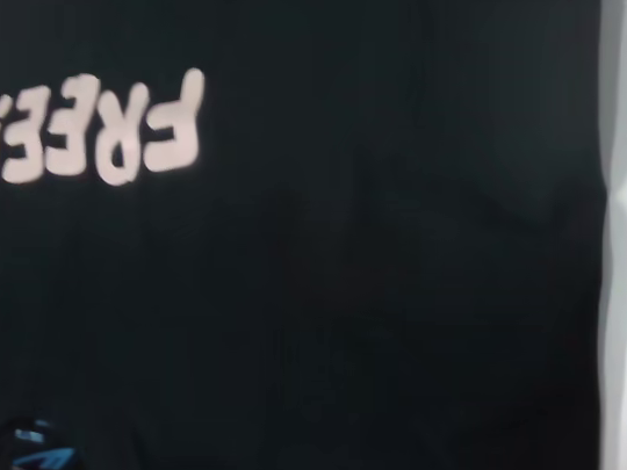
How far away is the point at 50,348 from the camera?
0.36 m

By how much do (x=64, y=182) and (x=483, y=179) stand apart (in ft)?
0.76

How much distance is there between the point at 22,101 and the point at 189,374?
0.21 metres

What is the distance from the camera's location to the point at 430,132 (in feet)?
0.85

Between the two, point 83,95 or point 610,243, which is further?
point 83,95

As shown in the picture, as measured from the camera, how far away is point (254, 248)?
29.7 centimetres

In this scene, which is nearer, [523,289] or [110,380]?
[523,289]

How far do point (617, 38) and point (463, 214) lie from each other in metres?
0.07

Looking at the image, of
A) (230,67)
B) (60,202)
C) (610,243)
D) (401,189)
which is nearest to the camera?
(610,243)

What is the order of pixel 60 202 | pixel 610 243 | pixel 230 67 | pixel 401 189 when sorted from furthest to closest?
pixel 60 202, pixel 230 67, pixel 401 189, pixel 610 243

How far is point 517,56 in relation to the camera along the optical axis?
24.6 cm

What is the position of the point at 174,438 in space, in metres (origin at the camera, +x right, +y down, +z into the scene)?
(-0.059, 0.087, 0.303)

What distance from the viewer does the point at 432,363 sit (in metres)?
0.24

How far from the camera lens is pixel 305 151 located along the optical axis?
0.952ft

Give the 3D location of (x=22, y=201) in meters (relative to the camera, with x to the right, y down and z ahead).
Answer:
(-0.160, -0.018, 0.396)

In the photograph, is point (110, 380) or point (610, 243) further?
point (110, 380)

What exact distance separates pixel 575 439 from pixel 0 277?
0.31 m

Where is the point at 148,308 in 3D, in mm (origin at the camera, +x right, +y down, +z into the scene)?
(-76, 34, 327)

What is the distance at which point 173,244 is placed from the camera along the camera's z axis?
12.79 inches

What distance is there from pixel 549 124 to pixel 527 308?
62 millimetres

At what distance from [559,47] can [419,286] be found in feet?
0.31

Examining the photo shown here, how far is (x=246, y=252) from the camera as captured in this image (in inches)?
11.77

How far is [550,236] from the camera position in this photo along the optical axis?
0.23m
